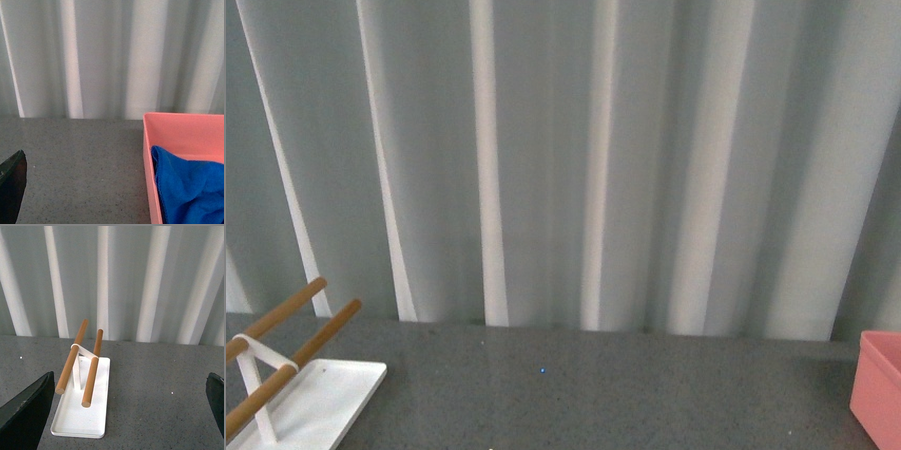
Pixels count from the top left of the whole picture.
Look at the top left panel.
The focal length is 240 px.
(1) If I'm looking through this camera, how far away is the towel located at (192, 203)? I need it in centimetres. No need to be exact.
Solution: I'd estimate 36 cm.
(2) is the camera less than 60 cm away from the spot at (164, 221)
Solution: Yes.
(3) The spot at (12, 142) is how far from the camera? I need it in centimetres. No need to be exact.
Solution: I'd say 58 cm.
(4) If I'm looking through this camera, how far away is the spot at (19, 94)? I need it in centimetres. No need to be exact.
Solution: Depth: 62 cm.
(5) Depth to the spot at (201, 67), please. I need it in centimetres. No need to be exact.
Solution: Approximately 61 cm.
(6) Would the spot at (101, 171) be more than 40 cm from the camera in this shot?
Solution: Yes.
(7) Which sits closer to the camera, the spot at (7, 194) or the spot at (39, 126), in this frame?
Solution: I'd say the spot at (7, 194).
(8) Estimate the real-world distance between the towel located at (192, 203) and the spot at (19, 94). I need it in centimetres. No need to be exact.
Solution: ~49 cm
